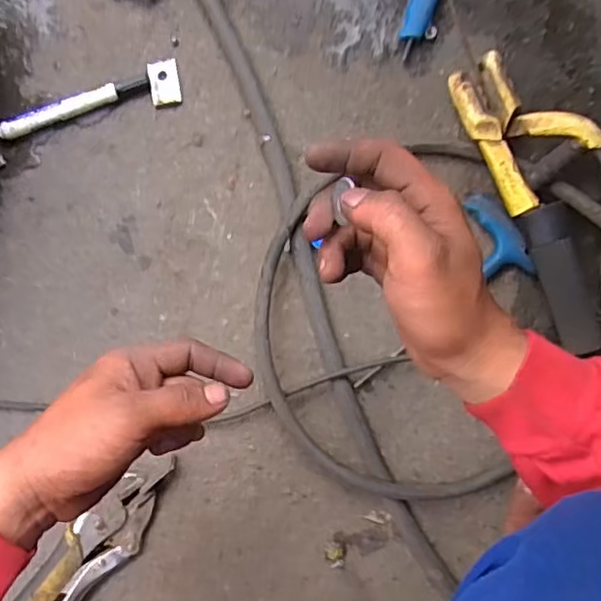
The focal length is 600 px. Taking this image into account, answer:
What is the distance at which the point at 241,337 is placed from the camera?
532 millimetres

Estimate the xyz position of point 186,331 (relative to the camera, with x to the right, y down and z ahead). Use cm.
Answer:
(-10.4, 2.9, 54.3)

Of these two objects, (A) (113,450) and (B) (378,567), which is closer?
(A) (113,450)

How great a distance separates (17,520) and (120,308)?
0.276 metres

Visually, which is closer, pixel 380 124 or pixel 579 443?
pixel 579 443

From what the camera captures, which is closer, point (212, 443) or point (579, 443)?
point (579, 443)

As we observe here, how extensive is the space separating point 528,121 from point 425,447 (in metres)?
0.280

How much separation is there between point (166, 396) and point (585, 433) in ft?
0.659

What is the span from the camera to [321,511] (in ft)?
1.758

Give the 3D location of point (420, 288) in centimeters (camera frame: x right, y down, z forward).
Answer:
(5.5, -0.5, 27.9)

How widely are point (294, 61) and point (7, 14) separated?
0.257m

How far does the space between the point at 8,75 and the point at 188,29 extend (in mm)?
167

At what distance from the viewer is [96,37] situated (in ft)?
1.738

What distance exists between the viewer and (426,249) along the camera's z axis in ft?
0.908

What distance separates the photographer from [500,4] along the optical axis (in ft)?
1.695

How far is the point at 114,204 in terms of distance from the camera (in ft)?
1.759

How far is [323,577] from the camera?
541 mm

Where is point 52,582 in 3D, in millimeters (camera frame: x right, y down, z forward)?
(-219, 249, 510)

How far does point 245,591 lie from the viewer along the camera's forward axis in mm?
547

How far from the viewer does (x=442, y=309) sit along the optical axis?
282 mm

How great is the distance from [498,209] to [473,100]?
0.290 ft
